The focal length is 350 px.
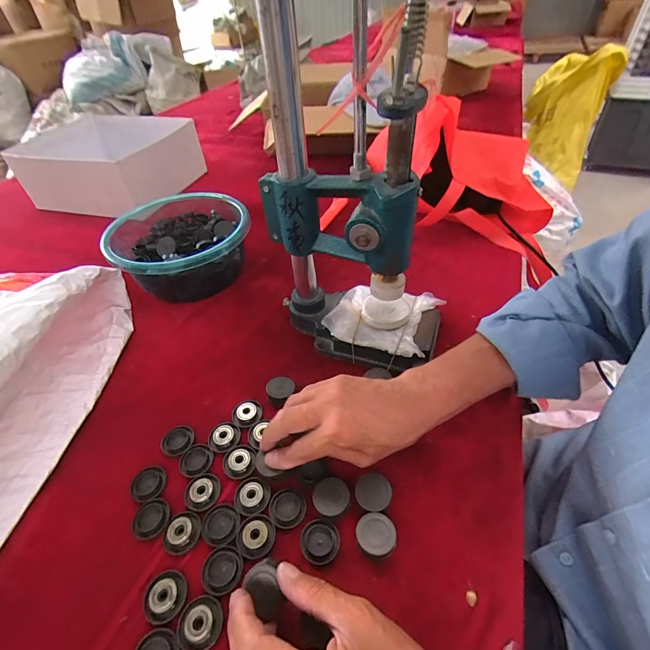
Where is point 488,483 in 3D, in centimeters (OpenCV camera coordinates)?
(15.2, 14.7, 32.1)

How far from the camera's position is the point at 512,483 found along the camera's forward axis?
319mm

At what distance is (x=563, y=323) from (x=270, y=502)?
321mm

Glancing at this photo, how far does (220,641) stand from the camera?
0.840 feet

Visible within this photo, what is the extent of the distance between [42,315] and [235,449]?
0.805 feet

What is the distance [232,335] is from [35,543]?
0.912 ft

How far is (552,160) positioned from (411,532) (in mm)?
1826

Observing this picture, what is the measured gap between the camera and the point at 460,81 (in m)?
1.220

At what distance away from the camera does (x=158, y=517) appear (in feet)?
1.037

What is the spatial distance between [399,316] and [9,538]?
431mm

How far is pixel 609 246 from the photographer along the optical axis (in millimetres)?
340

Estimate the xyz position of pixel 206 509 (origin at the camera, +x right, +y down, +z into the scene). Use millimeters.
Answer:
(-109, 170, 319)

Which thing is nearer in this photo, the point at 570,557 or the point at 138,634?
the point at 138,634

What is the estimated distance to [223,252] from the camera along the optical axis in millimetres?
485

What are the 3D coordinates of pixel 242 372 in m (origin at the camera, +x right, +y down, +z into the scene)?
(-0.102, 0.059, 0.430)

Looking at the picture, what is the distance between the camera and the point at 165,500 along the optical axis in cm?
32.8

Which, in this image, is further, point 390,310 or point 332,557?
point 390,310

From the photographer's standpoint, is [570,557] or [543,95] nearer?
[570,557]

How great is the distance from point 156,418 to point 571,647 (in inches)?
17.60

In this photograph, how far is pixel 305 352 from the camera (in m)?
0.448

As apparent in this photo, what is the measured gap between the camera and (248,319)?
497 mm

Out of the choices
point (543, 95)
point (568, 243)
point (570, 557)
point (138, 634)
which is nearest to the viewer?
point (138, 634)

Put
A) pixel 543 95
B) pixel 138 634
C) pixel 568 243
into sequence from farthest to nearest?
pixel 543 95 → pixel 568 243 → pixel 138 634
